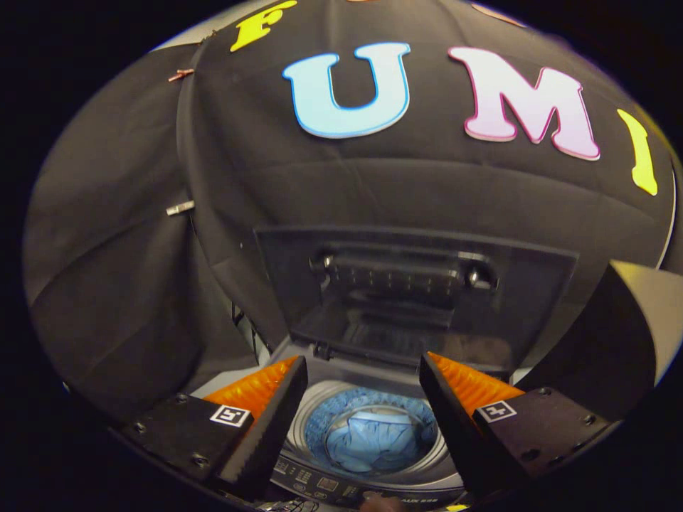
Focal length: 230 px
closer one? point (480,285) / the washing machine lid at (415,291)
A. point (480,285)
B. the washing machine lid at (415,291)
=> A.
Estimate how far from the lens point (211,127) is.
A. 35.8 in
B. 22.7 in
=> B.
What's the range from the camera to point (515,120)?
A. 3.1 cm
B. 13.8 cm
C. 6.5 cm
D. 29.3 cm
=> D.
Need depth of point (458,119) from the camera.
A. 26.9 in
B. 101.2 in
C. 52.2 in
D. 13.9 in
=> D.
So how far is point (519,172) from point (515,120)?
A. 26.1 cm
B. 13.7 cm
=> B.
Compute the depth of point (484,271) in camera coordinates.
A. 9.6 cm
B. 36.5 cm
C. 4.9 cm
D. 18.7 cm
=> D.
